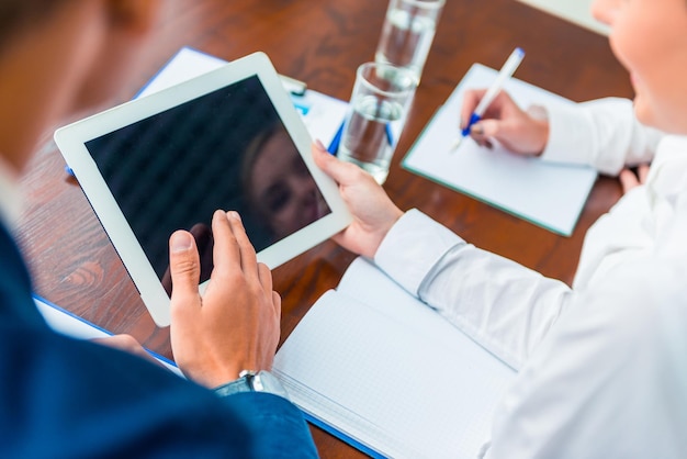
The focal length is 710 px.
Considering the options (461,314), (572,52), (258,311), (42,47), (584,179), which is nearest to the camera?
(42,47)

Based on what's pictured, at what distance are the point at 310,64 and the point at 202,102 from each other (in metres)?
0.39

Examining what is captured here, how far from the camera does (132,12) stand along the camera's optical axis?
46 cm

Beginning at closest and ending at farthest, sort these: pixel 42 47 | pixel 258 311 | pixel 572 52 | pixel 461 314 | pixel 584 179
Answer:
pixel 42 47
pixel 258 311
pixel 461 314
pixel 584 179
pixel 572 52

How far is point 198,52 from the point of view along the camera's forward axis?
1.17m

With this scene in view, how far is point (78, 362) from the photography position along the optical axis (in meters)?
0.40

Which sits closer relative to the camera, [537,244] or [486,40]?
[537,244]

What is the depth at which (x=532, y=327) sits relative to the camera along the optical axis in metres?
0.94

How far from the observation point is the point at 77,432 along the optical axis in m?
0.38

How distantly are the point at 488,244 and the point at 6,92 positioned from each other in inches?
30.4

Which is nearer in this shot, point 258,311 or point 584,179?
point 258,311

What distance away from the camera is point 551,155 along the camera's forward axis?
1.20 metres

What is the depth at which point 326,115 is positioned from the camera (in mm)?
1113

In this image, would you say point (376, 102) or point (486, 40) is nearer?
point (376, 102)

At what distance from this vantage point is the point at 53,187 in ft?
3.03

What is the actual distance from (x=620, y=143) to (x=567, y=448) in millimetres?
664

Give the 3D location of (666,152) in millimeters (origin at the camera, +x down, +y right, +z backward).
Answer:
(-120, 501, -1104)

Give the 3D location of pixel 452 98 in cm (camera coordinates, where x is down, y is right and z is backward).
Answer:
(-23, 19, -125)

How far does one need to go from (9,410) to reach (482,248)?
770 millimetres

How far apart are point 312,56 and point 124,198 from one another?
0.55m

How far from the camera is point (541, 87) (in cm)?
134

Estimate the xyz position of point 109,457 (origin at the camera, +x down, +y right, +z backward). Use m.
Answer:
(0.12, -0.13, -0.39)

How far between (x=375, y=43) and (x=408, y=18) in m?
0.08
